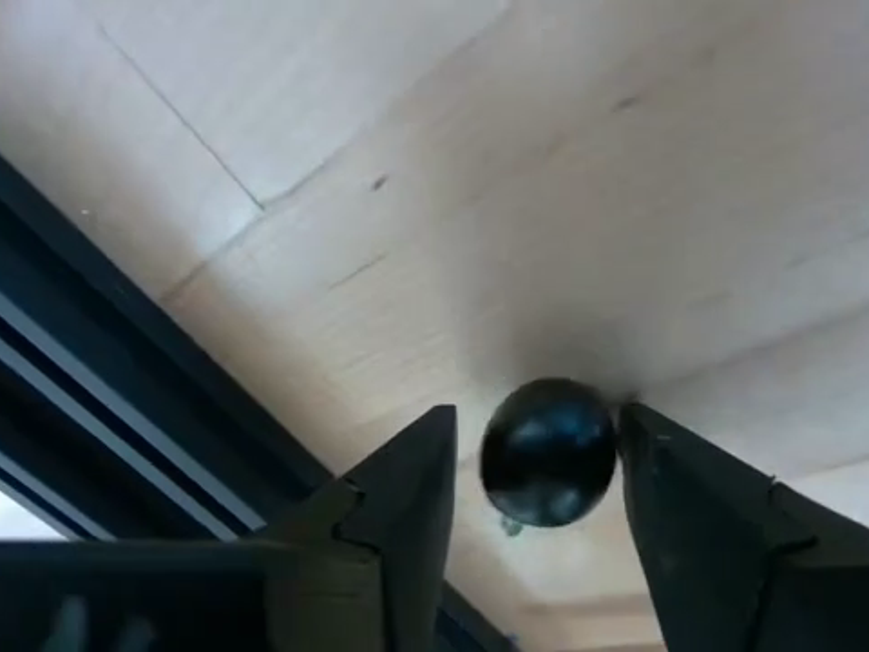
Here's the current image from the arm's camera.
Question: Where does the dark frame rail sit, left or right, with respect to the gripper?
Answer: Left.

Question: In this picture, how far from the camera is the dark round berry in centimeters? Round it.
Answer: It's roughly 9 cm from the lens.

